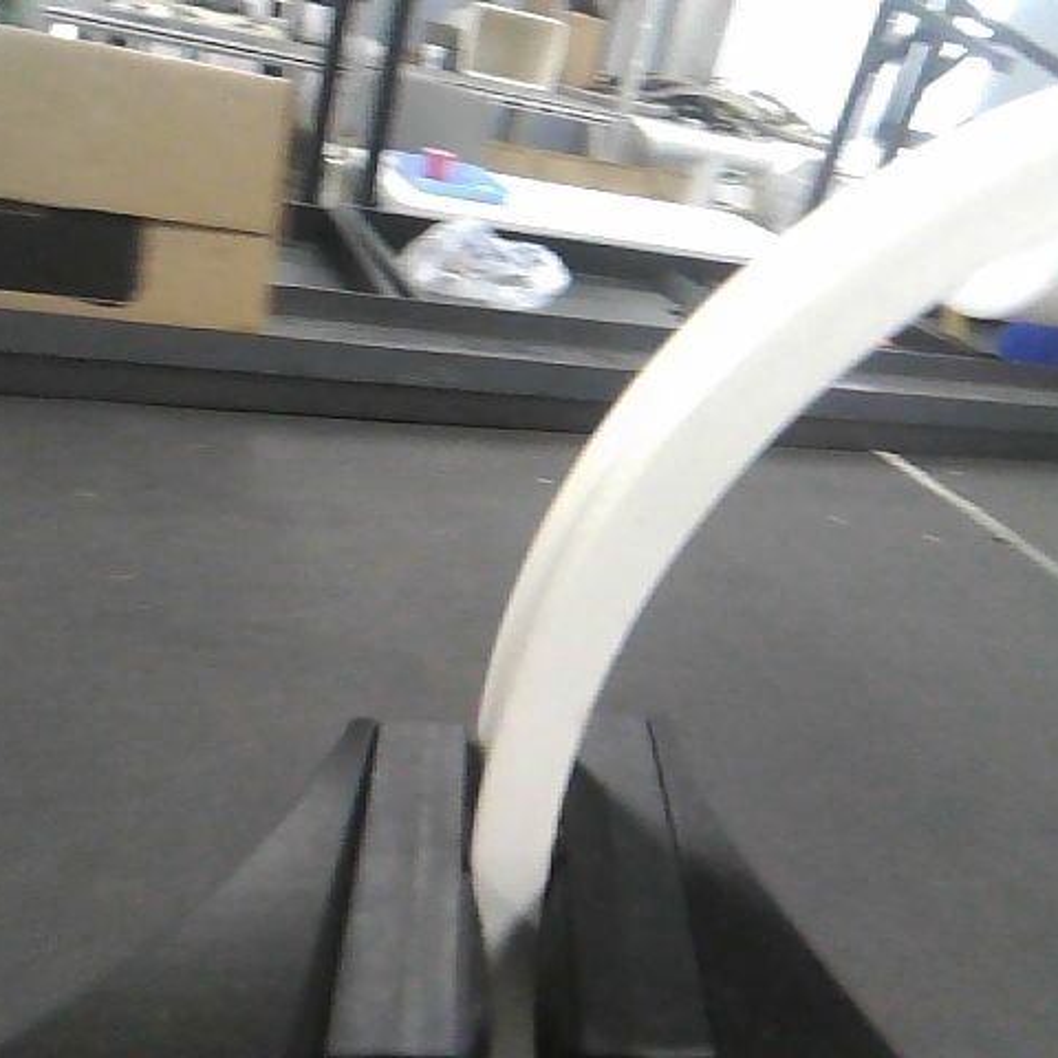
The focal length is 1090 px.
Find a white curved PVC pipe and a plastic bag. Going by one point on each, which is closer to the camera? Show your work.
White curved PVC pipe: pixel (1056, 155), depth ≈ 9.3 cm
Plastic bag: pixel (468, 276), depth ≈ 179.5 cm
Comparison: 9.3 < 179.5
Closer to the camera: white curved PVC pipe
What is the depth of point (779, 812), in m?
0.656
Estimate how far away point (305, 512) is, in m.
0.856
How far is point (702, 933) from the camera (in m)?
0.081
